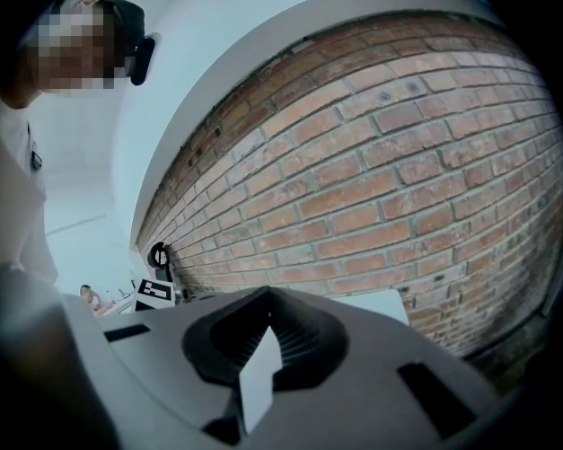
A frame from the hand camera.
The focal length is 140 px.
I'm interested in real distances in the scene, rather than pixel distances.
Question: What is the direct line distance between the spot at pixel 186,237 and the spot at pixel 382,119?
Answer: 852 mm

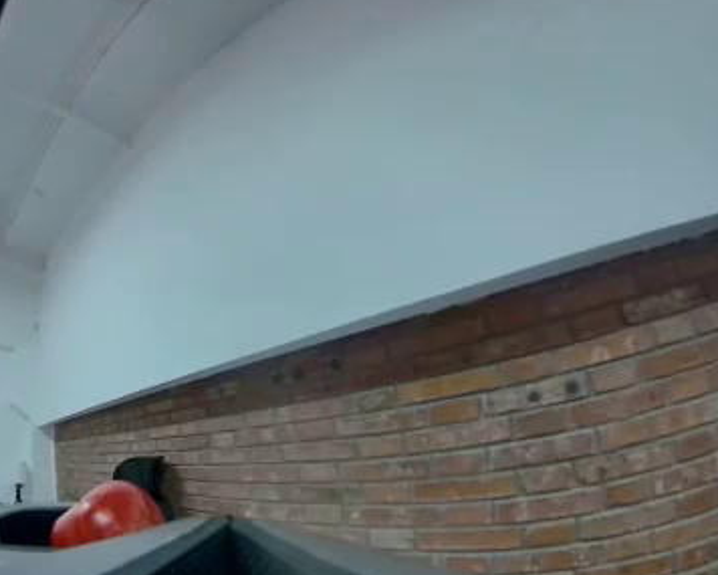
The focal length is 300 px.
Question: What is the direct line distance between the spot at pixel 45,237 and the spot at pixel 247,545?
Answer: 2983 mm

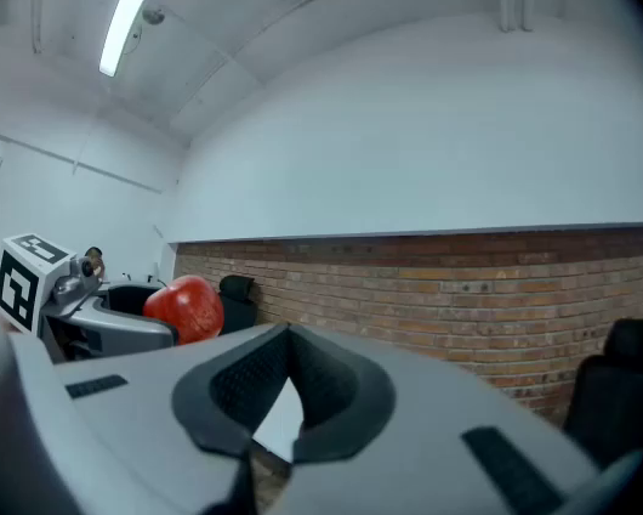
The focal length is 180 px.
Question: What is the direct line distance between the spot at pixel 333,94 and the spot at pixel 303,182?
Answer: 657 mm

